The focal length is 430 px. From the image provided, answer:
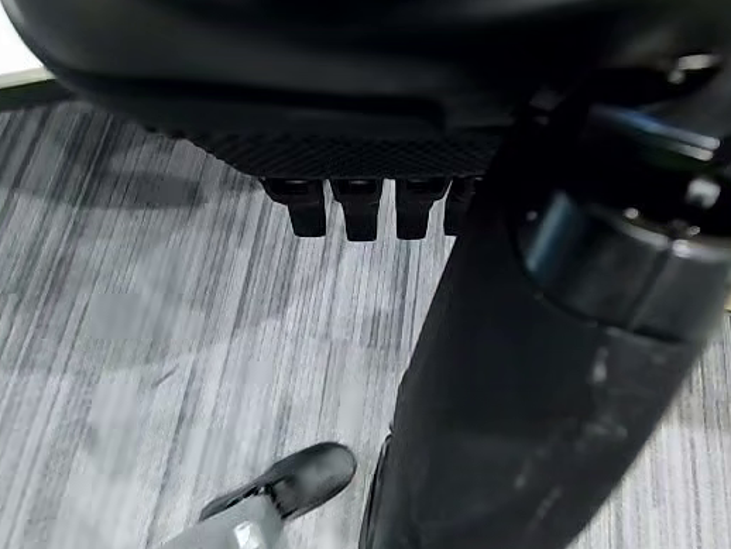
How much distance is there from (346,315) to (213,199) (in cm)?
26.7

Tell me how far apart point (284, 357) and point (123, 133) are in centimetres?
42.1

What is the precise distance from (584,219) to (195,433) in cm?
60.7

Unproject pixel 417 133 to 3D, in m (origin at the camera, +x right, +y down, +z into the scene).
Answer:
(0.008, -0.021, 0.064)

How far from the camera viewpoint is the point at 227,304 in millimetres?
614

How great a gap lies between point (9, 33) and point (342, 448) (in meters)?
0.52

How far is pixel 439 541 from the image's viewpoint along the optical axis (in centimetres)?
6.6

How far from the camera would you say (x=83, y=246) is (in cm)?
60.9

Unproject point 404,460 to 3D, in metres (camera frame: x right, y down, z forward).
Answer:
(0.006, 0.029, 0.065)

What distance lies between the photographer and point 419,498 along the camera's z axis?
0.06m

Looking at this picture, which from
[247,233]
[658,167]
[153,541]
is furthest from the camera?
[247,233]

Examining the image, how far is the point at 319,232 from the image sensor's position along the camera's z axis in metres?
0.14

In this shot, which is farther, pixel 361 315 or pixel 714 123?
pixel 361 315

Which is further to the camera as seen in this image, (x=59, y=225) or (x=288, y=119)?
(x=59, y=225)

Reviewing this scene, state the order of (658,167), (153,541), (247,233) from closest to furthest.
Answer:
1. (658,167)
2. (153,541)
3. (247,233)

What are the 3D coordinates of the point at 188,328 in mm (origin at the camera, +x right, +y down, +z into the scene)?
(-243, 75, 596)

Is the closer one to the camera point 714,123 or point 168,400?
point 714,123

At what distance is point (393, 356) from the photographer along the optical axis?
2.060ft

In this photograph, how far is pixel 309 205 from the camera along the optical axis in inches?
4.80

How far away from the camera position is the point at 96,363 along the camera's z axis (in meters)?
0.57

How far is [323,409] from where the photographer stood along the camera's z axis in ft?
1.93

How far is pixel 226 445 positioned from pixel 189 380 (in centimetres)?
9.9

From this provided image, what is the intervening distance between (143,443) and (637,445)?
2.023ft
